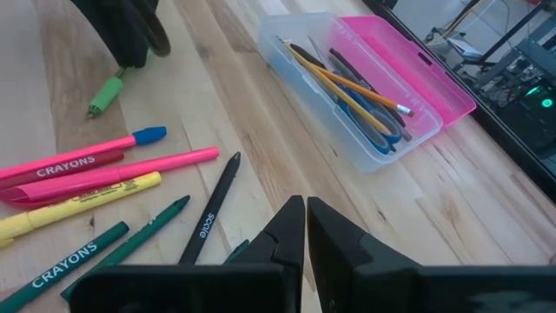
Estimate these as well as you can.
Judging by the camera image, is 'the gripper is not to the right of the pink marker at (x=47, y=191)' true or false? false
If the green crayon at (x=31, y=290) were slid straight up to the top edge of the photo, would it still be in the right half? no
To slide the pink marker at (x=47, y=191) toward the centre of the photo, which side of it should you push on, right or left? left
